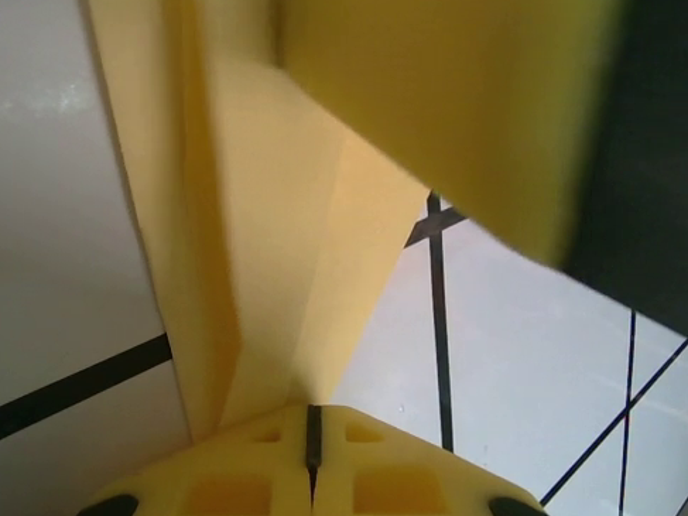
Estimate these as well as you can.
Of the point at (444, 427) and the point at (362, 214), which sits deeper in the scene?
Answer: point at (444, 427)
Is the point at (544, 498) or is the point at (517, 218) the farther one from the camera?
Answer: point at (544, 498)
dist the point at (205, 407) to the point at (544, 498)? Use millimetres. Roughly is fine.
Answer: 132
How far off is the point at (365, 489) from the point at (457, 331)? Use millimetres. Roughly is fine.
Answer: 57
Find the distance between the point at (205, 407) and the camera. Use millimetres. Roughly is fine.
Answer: 82
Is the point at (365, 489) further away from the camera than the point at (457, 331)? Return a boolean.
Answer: false
